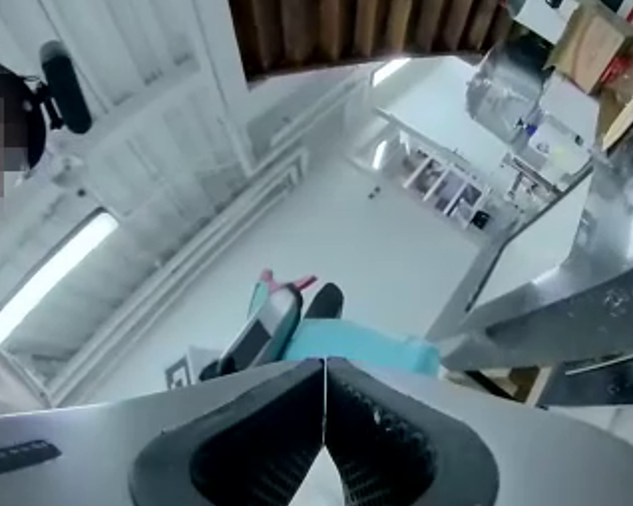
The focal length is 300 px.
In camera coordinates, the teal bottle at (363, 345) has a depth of 216 millimetres.
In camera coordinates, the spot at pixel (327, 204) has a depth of 3103 millimetres.
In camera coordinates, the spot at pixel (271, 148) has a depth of 2509 millimetres.
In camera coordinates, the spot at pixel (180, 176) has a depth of 2244 millimetres.
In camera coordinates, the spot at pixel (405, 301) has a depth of 2704 millimetres.
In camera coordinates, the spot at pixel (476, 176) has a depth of 2725 millimetres.
